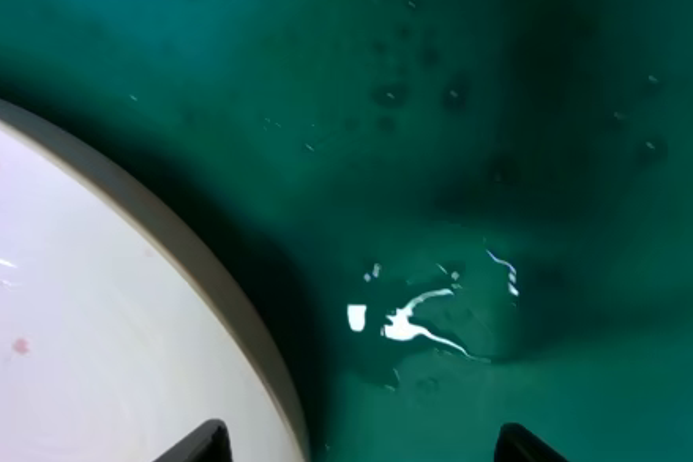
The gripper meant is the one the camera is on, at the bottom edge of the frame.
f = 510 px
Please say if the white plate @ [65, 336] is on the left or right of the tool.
left
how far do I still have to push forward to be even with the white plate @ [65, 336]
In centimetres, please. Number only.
3.2
